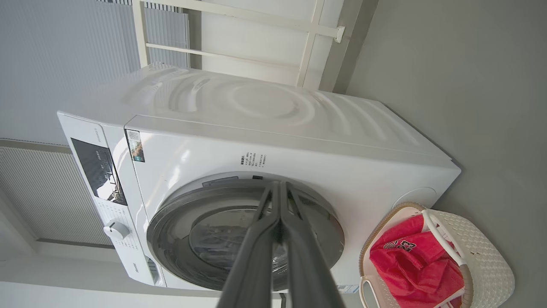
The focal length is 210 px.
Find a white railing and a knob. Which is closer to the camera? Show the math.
White railing: pixel (306, 26), depth: about 103.1 cm
Knob: pixel (114, 229), depth: about 49.2 cm
Comparison: 49.2 < 103.1
Closer: knob
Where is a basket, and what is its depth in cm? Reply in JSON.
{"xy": [489, 278], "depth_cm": 28.6}
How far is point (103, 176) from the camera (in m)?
0.425
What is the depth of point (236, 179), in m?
0.398
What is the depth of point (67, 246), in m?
1.836
